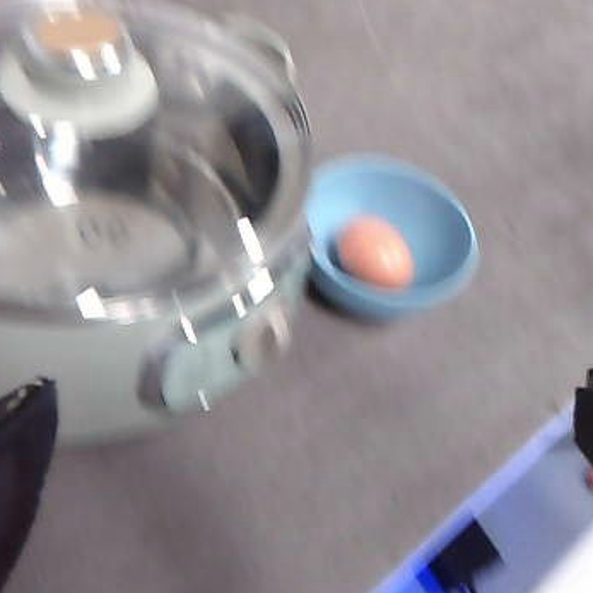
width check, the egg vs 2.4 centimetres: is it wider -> Yep.
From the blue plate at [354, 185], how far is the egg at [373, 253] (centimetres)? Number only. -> 6.4
